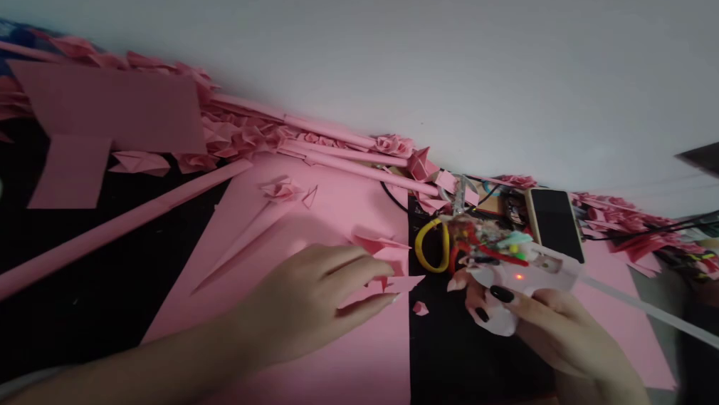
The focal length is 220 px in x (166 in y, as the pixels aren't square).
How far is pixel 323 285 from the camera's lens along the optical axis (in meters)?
0.143

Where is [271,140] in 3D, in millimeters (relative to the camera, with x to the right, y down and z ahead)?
(-95, -89, 247)

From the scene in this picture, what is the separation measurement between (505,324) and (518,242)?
0.336 feet

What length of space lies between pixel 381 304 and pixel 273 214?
15.7cm

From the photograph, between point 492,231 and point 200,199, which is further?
point 200,199

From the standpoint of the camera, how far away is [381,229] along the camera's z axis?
28.6cm

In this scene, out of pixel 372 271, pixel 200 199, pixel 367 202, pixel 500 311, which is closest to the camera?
pixel 372 271

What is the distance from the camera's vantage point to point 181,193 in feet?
0.723

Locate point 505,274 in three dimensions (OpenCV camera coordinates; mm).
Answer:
(118, 77, 177)

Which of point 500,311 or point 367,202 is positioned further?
point 367,202

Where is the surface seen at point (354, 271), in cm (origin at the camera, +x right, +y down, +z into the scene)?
(-0.3, 6.1, 15.3)

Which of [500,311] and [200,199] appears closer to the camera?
[500,311]

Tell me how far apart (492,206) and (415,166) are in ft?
0.657

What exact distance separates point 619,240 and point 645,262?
0.066 metres

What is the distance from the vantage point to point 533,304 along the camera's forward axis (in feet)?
0.526

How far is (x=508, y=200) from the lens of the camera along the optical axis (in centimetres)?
39.8

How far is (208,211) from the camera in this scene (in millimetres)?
231

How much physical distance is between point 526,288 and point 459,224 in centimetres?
8.0

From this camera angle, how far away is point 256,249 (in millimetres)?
226

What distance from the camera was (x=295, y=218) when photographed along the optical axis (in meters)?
0.253

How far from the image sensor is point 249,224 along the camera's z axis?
9.26 inches

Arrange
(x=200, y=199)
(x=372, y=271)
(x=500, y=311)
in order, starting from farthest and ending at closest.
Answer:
(x=200, y=199)
(x=500, y=311)
(x=372, y=271)

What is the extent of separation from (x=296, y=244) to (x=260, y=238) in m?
0.035
